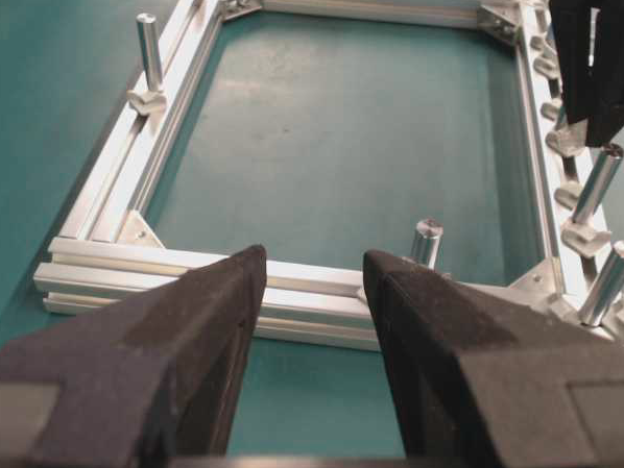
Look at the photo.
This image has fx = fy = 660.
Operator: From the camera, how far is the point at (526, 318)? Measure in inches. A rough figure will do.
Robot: 4 in
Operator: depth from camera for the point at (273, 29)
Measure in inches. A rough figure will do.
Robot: 22 in
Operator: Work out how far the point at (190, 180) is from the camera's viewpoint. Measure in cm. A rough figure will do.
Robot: 43 cm
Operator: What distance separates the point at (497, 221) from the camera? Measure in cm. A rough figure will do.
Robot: 42 cm
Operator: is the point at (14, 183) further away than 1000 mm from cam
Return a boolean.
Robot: False
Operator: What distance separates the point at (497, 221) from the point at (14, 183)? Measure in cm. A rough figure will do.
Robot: 31 cm
